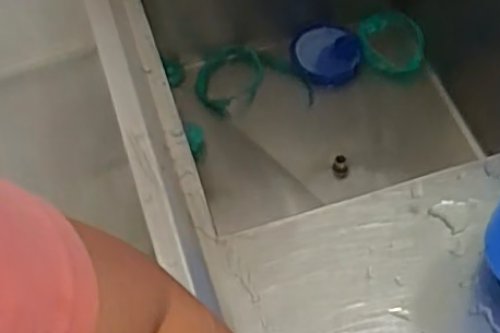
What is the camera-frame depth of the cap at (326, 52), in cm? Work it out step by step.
Edge pixels: (291, 56), (362, 57)
True span parallel to the image plane ≈ 12.0 cm
Span in pixels = √((362 - 291)² + (57 - 56)²) = 71 px
Focal length ≈ 680 px
Depth = focal length × true span / span in pixels = 680 × 12.0 / 71 = 114.9 cm
